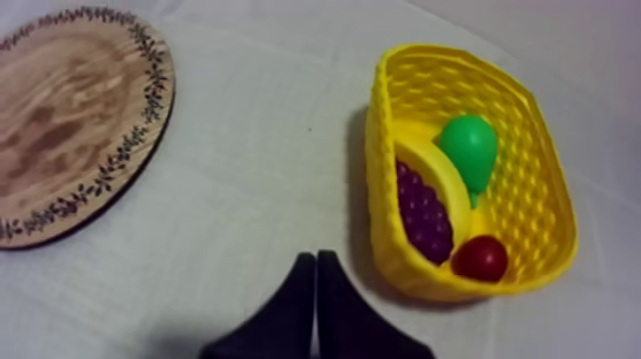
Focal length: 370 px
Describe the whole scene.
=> A yellow woven-look basket holding what look like toy fruits, in green, yellow, purple and red, sits on a pale surface. A round wooden board with a dark leafy pattern around its rim is partly in view on the left. The dark tips of a gripper show at the bottom edge.
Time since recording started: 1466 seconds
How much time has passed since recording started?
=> 1466 seconds
Work out how far the green pear at (x=470, y=145) is from the camera's viewpoint. Answer in m. Reply in plain English.
=> The green pear at (x=470, y=145) sits about 0.334 m away.
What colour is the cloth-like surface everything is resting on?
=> The surface is a pale white or light grey.
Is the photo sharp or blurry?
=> The photo is rather blurry, with soft edges throughout.
